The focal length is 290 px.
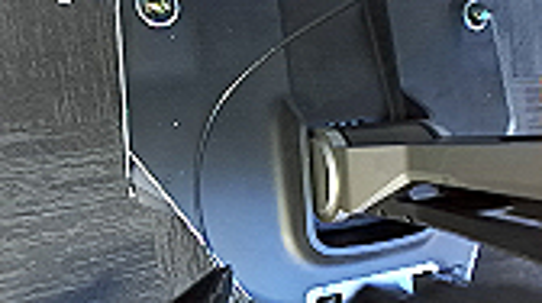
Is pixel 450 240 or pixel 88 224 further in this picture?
pixel 88 224

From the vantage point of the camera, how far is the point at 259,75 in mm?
414

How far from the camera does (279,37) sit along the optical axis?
42.8 cm

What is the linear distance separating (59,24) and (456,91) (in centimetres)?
78.3

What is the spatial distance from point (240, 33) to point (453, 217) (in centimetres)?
34.7

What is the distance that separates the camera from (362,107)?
0.479 m

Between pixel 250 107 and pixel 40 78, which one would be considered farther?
pixel 40 78

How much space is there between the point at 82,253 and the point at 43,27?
476mm

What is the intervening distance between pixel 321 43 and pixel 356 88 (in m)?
0.096

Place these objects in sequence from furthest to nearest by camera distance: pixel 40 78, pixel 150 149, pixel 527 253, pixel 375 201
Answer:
pixel 40 78
pixel 150 149
pixel 375 201
pixel 527 253

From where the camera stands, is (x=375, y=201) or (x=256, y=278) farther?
(x=256, y=278)

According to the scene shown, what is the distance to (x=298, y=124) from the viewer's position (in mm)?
395

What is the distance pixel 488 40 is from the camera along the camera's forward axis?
0.523 meters

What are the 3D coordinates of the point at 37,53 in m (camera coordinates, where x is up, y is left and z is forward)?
(0.219, 0.473, 0.590)

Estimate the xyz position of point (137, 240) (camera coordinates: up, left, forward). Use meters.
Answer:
(-0.176, 0.283, 0.628)

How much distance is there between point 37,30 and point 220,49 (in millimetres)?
460

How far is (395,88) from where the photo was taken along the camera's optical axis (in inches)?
18.80

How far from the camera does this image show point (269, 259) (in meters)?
0.389

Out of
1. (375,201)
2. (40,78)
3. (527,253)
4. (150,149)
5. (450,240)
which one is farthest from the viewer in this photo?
(40,78)

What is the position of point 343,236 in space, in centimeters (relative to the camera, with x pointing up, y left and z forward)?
(-11.2, -11.1, 42.0)

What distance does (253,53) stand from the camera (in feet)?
1.362

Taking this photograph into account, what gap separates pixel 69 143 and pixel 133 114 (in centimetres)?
34.3

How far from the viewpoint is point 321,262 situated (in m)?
0.403
